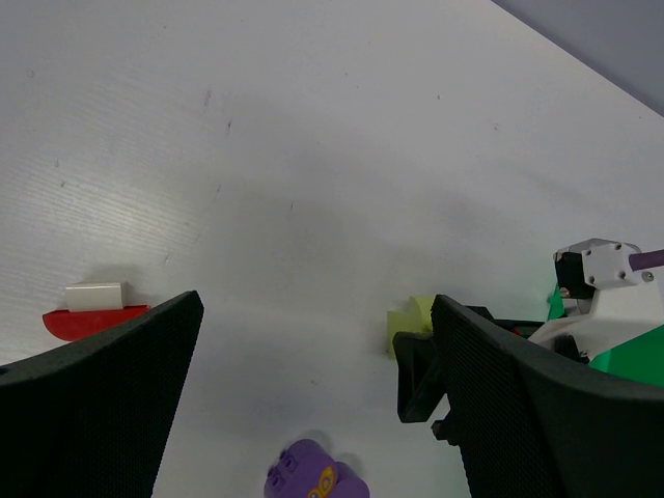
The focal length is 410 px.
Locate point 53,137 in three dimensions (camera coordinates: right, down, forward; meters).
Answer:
(-0.202, -0.083, 0.293)

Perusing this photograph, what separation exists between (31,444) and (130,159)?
0.936 ft

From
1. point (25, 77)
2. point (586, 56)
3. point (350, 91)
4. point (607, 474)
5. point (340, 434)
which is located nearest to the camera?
point (607, 474)

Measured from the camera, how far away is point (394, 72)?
408 mm

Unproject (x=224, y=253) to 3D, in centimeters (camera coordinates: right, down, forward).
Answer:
(-8.7, 0.2, 33.5)

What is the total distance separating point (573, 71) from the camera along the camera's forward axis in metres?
0.512

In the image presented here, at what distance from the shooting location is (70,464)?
0.077 m

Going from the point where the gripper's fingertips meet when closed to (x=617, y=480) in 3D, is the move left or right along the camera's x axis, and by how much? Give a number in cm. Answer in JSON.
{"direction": "right", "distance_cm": 4.7}

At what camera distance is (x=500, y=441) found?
0.292 ft

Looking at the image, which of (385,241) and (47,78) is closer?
(47,78)

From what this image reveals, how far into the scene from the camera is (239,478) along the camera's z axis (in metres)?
0.329

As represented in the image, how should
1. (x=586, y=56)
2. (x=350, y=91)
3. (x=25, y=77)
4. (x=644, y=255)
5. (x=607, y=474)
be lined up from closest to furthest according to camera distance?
(x=607, y=474) < (x=644, y=255) < (x=25, y=77) < (x=350, y=91) < (x=586, y=56)

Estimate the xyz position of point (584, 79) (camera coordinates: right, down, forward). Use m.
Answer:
(0.328, -0.223, 0.519)

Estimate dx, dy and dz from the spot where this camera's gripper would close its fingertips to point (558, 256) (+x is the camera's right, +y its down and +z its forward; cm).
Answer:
(12.8, -1.5, 6.7)

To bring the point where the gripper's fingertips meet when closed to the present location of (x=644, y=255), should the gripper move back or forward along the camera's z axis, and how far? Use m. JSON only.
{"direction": "forward", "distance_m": 0.057}

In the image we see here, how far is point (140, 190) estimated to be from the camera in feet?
1.028

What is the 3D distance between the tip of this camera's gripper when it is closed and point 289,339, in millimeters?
213

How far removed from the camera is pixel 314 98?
1.225 feet

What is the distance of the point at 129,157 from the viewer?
1.022ft

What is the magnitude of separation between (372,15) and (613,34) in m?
0.310

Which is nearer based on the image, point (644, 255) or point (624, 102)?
point (644, 255)

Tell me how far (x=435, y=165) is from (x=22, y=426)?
40.7 cm

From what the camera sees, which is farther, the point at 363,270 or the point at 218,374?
the point at 363,270

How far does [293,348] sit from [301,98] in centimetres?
22.4

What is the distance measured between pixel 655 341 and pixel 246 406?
1.473 feet

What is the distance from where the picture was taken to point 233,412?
0.330m

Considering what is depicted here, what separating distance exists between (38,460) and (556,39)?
0.632 meters
